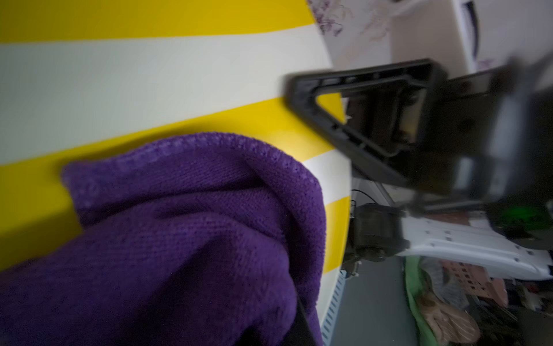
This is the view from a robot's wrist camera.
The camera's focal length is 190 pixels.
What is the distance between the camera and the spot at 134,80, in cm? 6.5 cm
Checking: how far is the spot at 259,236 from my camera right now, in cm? 6.3 cm
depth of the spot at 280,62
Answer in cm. 9.1 cm
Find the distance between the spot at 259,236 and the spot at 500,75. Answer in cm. 12.8 cm
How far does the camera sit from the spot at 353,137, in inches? 3.9 in
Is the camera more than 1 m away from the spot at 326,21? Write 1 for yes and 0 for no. 0
